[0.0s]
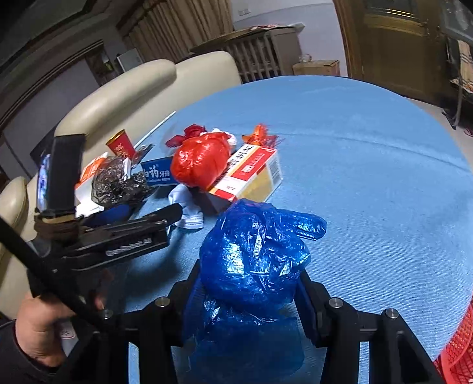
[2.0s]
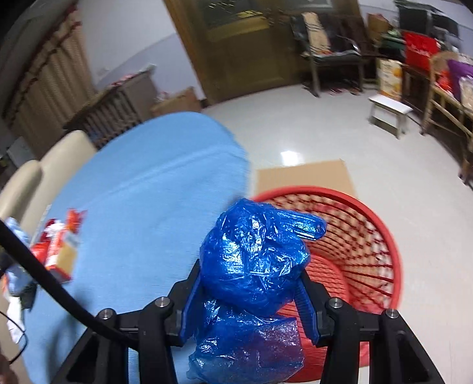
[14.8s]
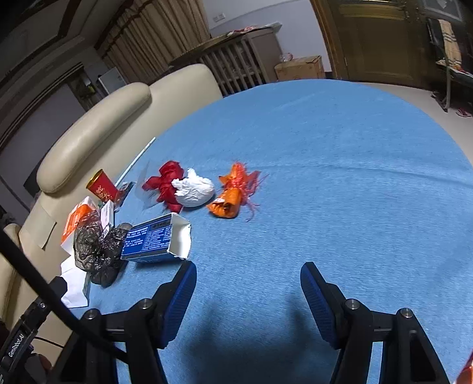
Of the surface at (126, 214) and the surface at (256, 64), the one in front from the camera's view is the surface at (126, 214).
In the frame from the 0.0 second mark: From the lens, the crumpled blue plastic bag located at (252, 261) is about 9.1 centimetres away.
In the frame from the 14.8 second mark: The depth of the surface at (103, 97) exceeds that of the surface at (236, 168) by 311.5 centimetres.
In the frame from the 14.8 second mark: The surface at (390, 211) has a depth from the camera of 15.9 centimetres.
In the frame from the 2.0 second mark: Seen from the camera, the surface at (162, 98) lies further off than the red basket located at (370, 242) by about 199.2 centimetres.
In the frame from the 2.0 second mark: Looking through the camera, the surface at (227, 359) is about 7.2 centimetres away.
